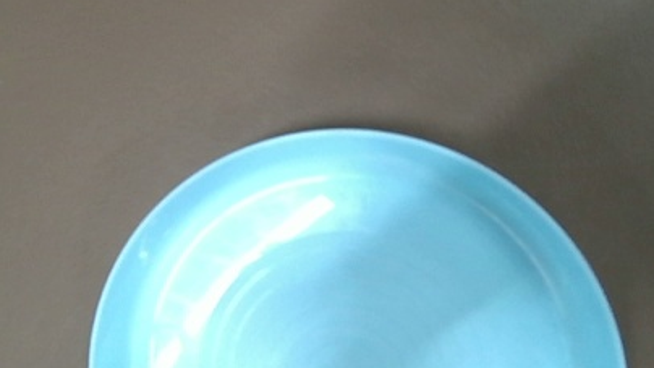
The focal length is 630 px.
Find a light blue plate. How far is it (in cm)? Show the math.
Location: (368, 269)
Endpoints: (111, 272), (623, 363)
Apparent span = sqrt((623 - 111)^2 + (363 - 272)^2) = 520 px
Physical span: about 17.5 cm
Distance = focal length * physical span / apparent span = 630 * 17.5 / 520 = 21.2 cm
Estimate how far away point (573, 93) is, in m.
0.21
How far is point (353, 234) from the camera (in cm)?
21.8
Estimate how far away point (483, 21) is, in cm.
21.0
